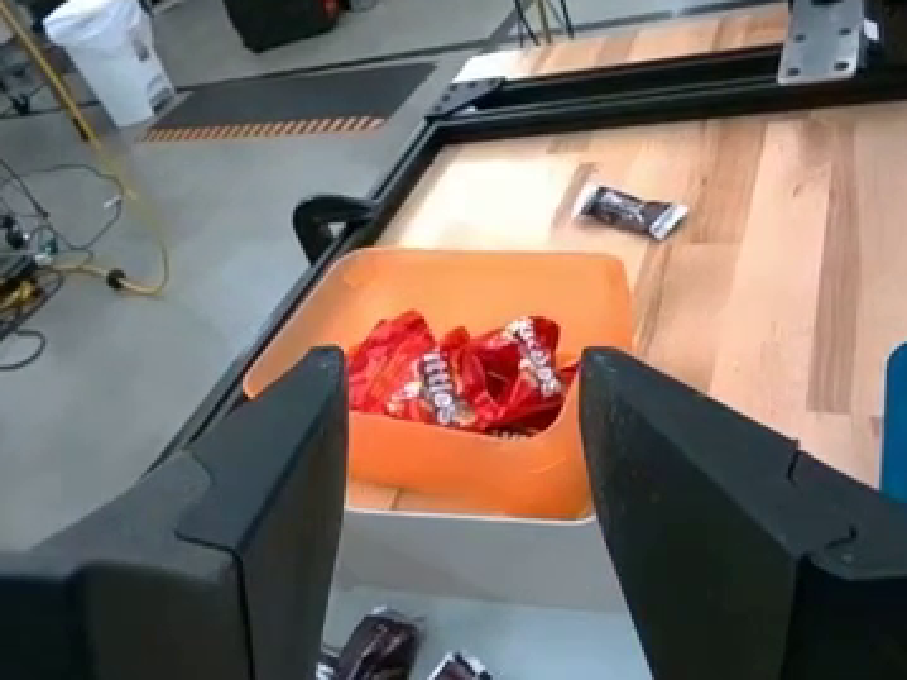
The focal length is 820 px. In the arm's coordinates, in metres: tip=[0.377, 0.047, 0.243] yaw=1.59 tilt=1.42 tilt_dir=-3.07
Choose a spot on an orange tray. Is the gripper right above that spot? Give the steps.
Orange tray: at (471, 289)
Spot straight below the gripper: below the image
Error right in the image ~ -0.026 m
Error up in the image ~ 0.315 m
Image right, in the arm's axes = (cos(yaw), sin(yaw)) = (cos(1.59), sin(1.59)) = (-0.019, 1.000)
Image up, in the arm's axes = (-sin(yaw), cos(yaw)) = (-1.000, -0.019)
Move = error right * image right + error up * image up = -0.026 * (-0.019, 1.000) + 0.315 * (-1.000, -0.019) = (-0.315, -0.032) m
Goal = tip + move = (0.377, 0.047) + (-0.315, -0.032) = (0.062, 0.015) m
Length of the move = sqrt((-0.315)**2 + (-0.032)**2) = 0.317 m
Lined up (within 0.02 m)? 0.317 >= 0.02, so no
